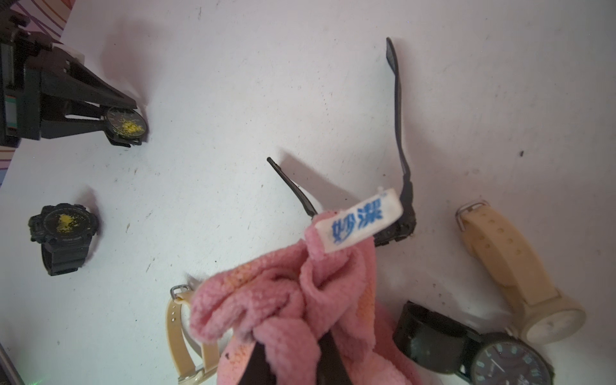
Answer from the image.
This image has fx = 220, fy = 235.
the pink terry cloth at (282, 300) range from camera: 0.074 m.
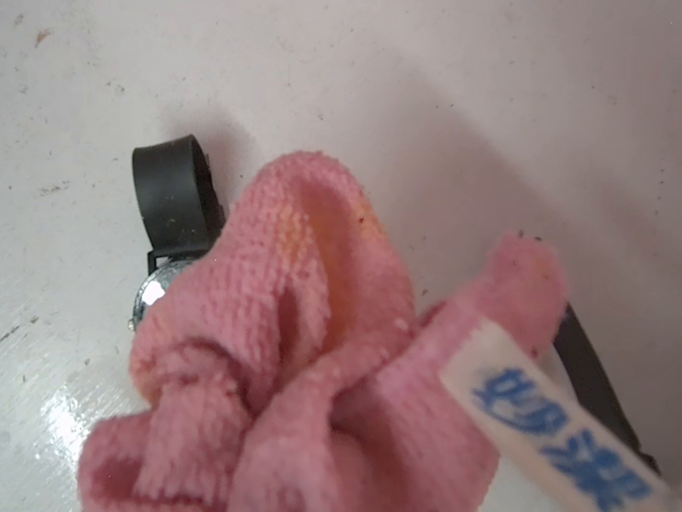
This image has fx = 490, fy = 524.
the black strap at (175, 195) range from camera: 0.154 m.
